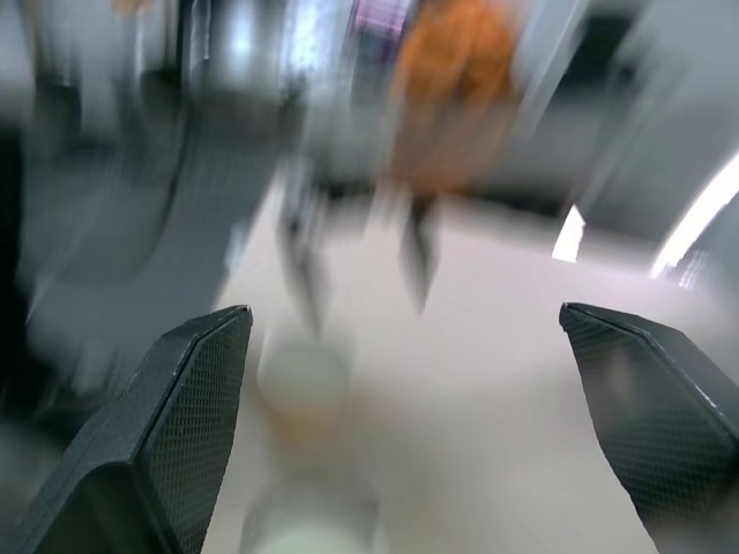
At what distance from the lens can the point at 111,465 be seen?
55 mm

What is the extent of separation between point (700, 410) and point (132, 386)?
0.08 meters

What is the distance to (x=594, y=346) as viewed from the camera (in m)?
0.09

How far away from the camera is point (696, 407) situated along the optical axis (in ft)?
0.21

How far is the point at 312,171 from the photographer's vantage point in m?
0.28

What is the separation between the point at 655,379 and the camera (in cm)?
7.2

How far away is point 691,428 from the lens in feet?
0.21

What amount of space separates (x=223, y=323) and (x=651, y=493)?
7.9cm

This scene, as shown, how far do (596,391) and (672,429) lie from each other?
20 millimetres

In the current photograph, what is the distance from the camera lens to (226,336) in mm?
88

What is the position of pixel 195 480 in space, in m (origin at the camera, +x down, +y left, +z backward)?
(0.032, 0.026, -0.070)

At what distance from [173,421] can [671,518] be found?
7.6 cm

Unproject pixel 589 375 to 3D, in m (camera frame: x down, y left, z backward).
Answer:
(0.020, -0.046, -0.092)

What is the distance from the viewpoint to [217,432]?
0.08m

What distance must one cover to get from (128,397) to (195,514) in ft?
0.07

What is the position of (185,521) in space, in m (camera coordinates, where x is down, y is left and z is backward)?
(0.036, 0.026, -0.067)

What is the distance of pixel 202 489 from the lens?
2.86 inches
